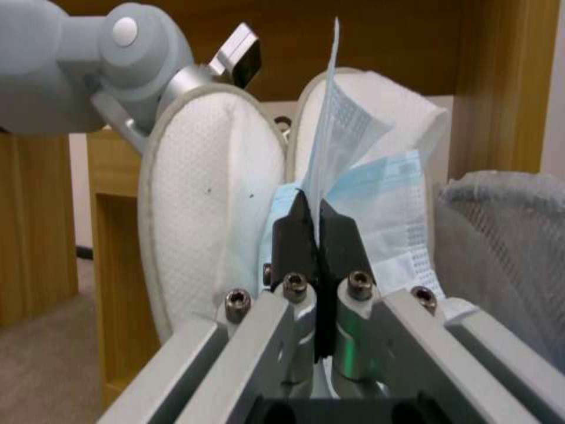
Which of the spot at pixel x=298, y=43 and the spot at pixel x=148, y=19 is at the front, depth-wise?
The spot at pixel x=148, y=19
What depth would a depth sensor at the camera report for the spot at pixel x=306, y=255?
Around 4 inches
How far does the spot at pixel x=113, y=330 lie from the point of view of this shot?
Around 27 inches
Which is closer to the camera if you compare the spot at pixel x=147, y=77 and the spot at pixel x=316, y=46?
The spot at pixel x=147, y=77
